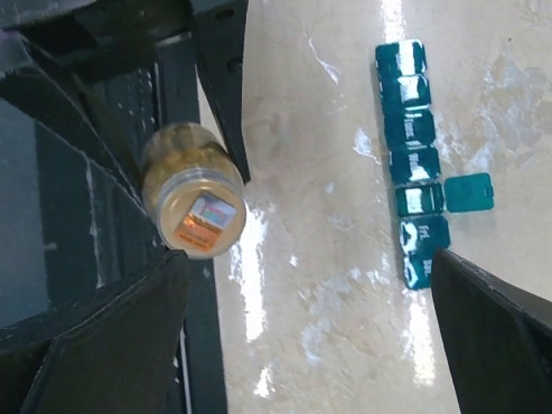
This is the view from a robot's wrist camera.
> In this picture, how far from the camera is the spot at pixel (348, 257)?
37.7 centimeters.
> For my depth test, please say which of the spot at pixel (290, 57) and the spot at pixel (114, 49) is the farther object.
Farther: the spot at pixel (290, 57)
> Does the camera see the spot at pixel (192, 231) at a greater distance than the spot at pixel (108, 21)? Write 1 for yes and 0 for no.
1
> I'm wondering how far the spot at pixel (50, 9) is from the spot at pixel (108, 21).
Just about 6.2 centimeters.
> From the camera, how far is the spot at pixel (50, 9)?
Depth: 11.4 centimeters.
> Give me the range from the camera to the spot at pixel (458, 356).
It's about 11.7 centimeters away.
